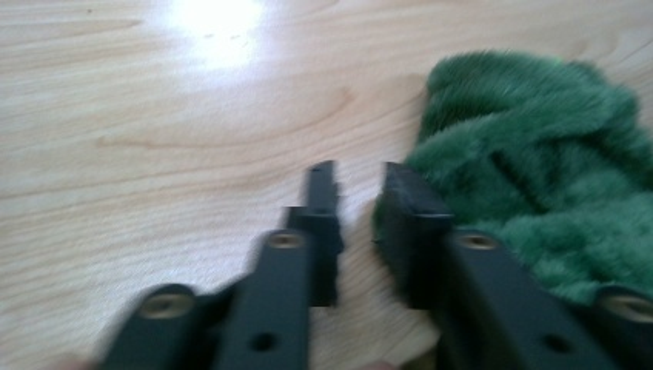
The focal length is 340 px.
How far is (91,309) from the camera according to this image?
91mm

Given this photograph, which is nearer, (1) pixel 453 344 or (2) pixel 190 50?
(1) pixel 453 344

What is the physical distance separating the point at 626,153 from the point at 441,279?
0.09 metres

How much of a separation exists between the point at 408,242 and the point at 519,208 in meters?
0.05

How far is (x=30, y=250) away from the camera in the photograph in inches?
3.70

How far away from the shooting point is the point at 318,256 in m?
0.08

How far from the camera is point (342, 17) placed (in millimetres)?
176

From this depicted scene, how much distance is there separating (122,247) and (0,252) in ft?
0.10

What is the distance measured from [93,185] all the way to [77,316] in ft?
0.13

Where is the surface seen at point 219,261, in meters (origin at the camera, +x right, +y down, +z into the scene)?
(-0.034, 0.024, 0.105)

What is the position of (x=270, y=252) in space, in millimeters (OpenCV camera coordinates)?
(-12, 14, 69)

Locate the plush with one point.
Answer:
[539, 191]

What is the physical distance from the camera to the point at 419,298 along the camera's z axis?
82 millimetres

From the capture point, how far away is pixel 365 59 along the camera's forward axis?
16.4 cm

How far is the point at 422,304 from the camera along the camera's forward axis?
0.08m

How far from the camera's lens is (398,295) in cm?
11.2

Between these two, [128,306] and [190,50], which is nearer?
[128,306]

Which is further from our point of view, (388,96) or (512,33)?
(512,33)
